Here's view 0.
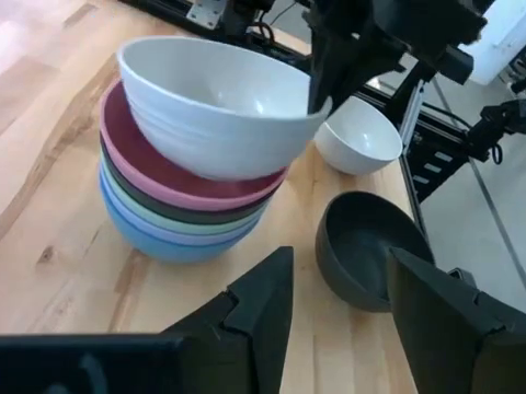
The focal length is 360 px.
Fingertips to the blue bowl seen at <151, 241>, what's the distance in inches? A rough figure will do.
Approximately 8 inches.
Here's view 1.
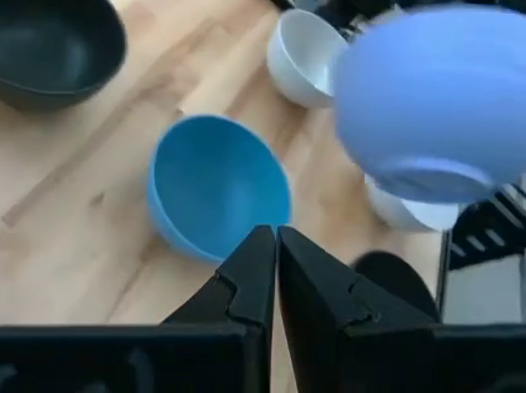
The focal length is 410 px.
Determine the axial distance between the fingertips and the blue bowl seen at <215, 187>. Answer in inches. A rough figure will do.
Approximately 12 inches.
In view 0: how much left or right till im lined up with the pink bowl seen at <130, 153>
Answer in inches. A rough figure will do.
5 inches left.
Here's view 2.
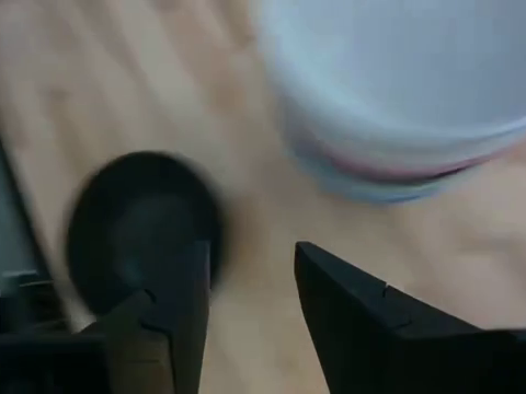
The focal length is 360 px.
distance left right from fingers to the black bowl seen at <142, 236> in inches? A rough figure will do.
4 inches left.
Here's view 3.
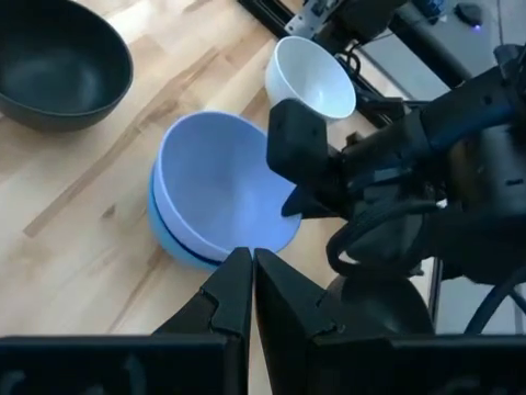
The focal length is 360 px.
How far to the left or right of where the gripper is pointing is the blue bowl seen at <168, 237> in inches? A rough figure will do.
2 inches left.
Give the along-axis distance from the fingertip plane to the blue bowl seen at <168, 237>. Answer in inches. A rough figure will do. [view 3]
Approximately 7 inches.
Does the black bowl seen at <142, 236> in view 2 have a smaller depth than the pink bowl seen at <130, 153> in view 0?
No.
